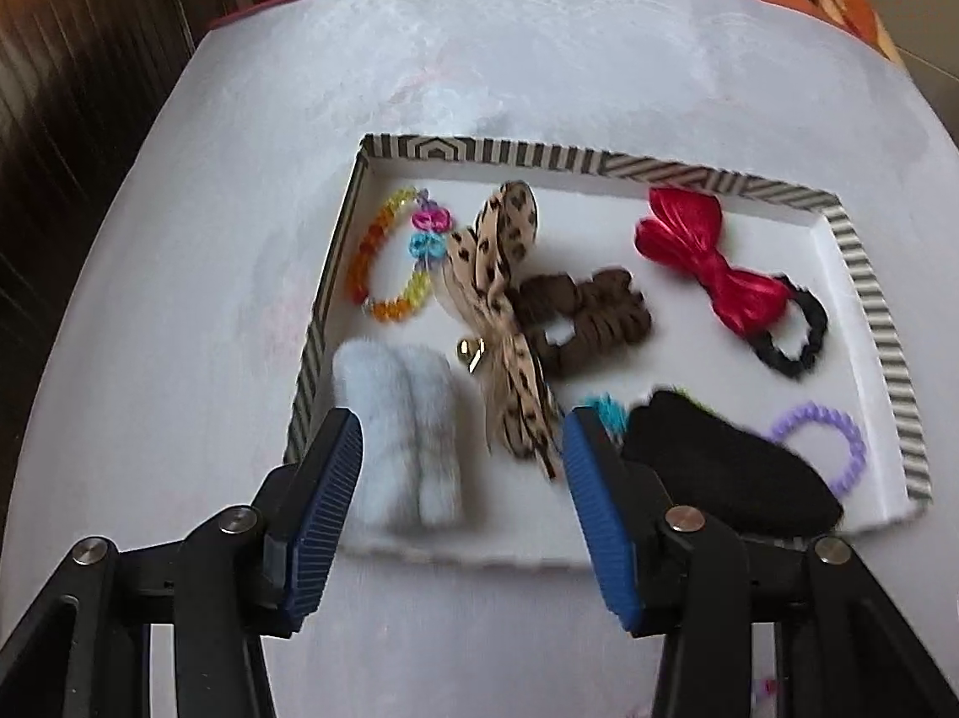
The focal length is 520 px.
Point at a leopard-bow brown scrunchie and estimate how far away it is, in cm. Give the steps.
Pixel: (485, 252)
Endpoints: (485, 206), (513, 455)
Apparent size = √((513 - 485)² + (455 - 206)²) = 251 px
True size ≈ 12.0 cm
Distance from the camera = focal length · true size / apparent size = 520 · 12.0 / 251 = 24.9 cm
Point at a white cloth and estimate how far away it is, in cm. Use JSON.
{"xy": [433, 689], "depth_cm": 16.8}
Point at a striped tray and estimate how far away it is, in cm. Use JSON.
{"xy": [789, 229], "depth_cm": 31.8}
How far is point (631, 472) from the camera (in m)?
0.092
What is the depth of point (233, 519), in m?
0.075
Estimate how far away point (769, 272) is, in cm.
29.6
